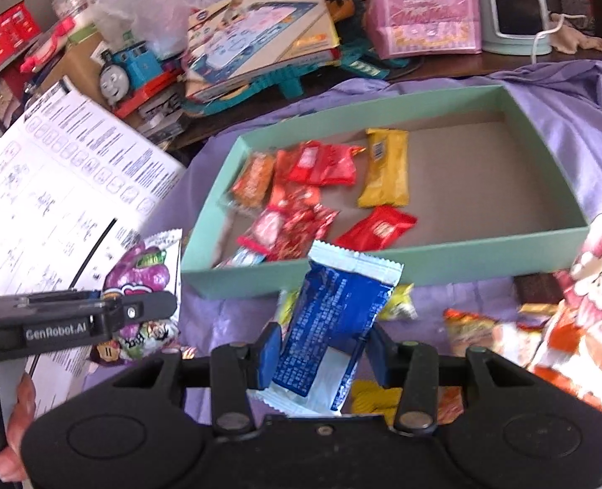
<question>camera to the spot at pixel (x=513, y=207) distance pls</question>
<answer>around 25.5 centimeters</answer>
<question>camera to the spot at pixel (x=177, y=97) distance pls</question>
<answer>around 76.7 centimeters</answer>
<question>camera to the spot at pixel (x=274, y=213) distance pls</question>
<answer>around 35.7 centimeters</answer>
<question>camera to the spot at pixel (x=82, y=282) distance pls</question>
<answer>around 47.9 centimeters</answer>
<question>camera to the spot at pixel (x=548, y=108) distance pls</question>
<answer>around 31.1 centimeters</answer>
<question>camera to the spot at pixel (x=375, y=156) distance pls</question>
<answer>around 36.1 centimeters</answer>
